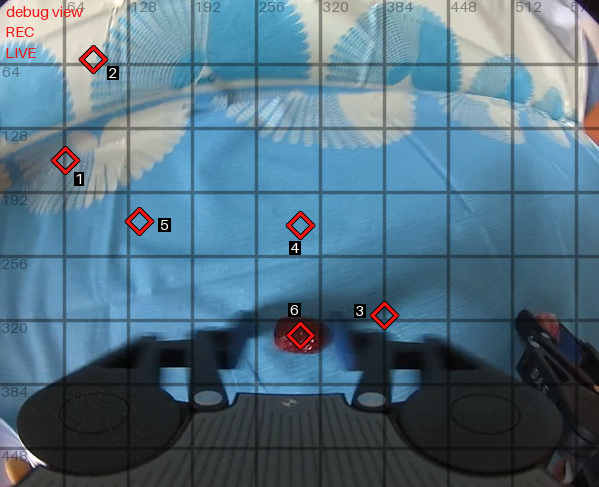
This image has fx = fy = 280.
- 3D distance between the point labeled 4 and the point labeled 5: 13 centimetres.
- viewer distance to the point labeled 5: 20 centimetres.
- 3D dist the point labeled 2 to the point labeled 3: 39 centimetres.
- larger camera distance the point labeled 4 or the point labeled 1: The point labeled 1.
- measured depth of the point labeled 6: 15 centimetres.
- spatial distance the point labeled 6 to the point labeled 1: 34 centimetres.
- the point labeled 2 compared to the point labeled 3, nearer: The point labeled 3.
